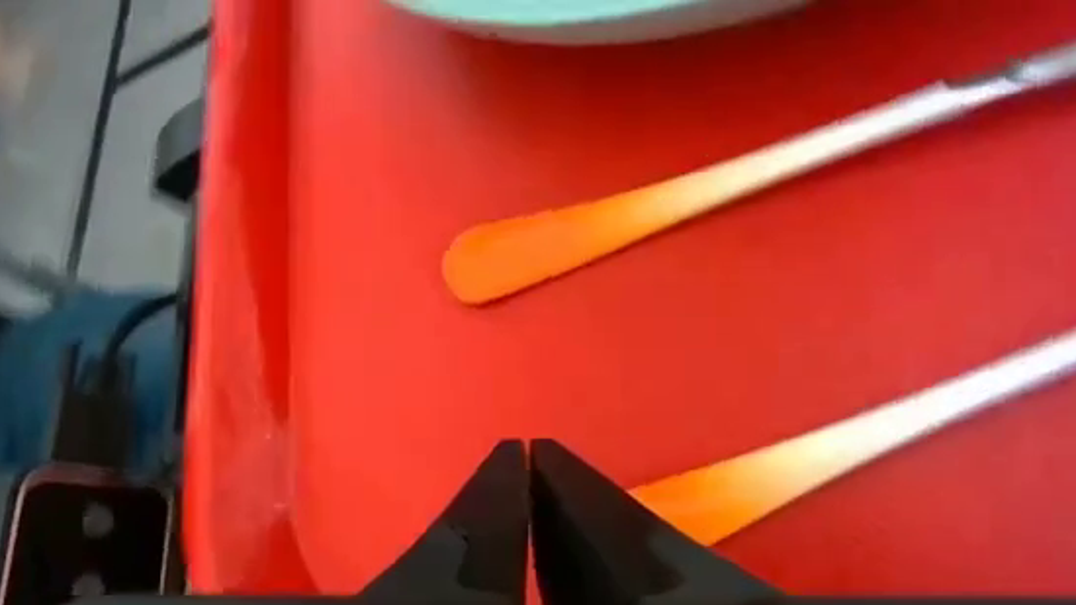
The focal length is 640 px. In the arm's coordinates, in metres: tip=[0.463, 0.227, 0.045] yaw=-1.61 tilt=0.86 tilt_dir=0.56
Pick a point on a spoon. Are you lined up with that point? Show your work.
Spoon: pixel (810, 455)
Going straight down, the gripper lands at: (593, 483)
Gap right in the image: about 0.041 m
Gap up in the image: about 0.003 m
Image right, in the arm's axes = (cos(yaw), sin(yaw)) = (cos(-1.61), sin(-1.61)) = (-0.039, -0.999)
Image up, in the arm's axes = (-sin(yaw), cos(yaw)) = (0.999, -0.039)
Move = gap right * image right + gap up * image up = 0.041 * (-0.039, -0.999) + 0.003 * (0.999, -0.039) = (0.001, -0.041) m
Target = tip + move = (0.463, 0.227) + (0.001, -0.041) = (0.464, 0.186) m
Distance to move = sqrt(0.001^2 + (-0.041)^2) = 0.041 m
Lined up (within 0.02 m)? 0.041 >= 0.02, so no
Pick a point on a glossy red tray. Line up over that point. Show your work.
Glossy red tray: pixel (255, 294)
Going straight down, the gripper lands at: (593, 483)
Gap right in the image: about -0.095 m
Gap up in the image: about 0.059 m
Image right, in the arm's axes = (cos(yaw), sin(yaw)) = (cos(-1.61), sin(-1.61)) = (-0.039, -0.999)
Image up, in the arm's axes = (-sin(yaw), cos(yaw)) = (0.999, -0.039)
Move = gap right * image right + gap up * image up = -0.095 * (-0.039, -0.999) + 0.059 * (0.999, -0.039) = (0.063, 0.093) m
Target = tip + move = (0.463, 0.227) + (0.063, 0.093) = (0.526, 0.320) m
Distance to move = sqrt(0.063^2 + 0.093^2) = 0.112 m
Lined up before the move (within 0.02 m)? 0.112 >= 0.02, so no
